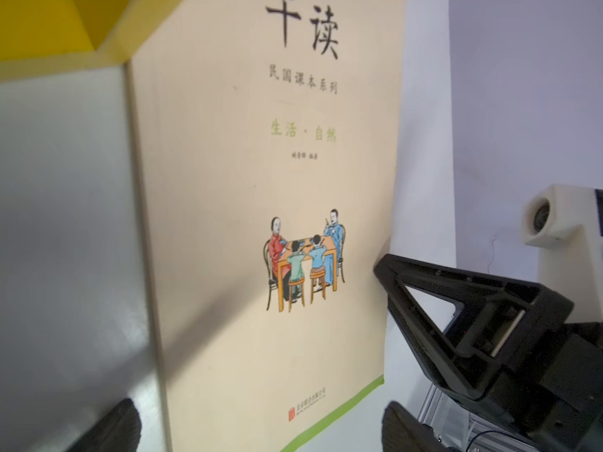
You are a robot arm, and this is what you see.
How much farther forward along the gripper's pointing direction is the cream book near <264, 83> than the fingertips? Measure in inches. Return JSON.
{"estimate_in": 2.6}
